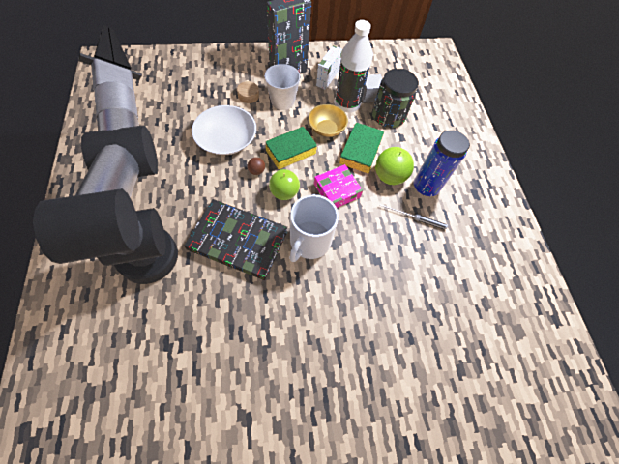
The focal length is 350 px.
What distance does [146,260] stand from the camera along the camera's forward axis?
641mm

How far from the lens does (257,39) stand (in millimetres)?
2061

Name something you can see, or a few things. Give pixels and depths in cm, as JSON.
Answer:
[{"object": "mug", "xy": [312, 221], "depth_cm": 75.2}, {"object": "box", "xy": [288, 33], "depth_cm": 84.0}, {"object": "bowl", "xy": [223, 130], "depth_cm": 85.2}, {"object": "screwdriver", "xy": [424, 219], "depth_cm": 76.3}]

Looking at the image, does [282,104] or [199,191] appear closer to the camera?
[199,191]

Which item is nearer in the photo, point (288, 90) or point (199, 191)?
point (199, 191)

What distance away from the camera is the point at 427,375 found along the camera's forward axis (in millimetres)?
632

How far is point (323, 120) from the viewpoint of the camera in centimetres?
88.6

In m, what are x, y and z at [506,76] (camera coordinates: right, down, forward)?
(1.139, -0.898, 2.048)

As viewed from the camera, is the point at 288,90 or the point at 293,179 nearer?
the point at 293,179

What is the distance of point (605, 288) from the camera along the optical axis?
1.480 m

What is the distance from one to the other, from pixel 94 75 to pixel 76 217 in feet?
1.121

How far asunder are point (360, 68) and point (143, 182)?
543 millimetres

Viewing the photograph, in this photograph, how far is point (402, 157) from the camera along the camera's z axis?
755mm

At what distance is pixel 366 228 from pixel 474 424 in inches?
15.86

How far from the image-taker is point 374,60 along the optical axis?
1.007 m

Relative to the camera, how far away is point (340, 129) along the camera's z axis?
0.867 meters

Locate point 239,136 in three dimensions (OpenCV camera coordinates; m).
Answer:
(-0.168, -0.228, 0.846)

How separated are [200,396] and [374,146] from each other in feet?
2.052
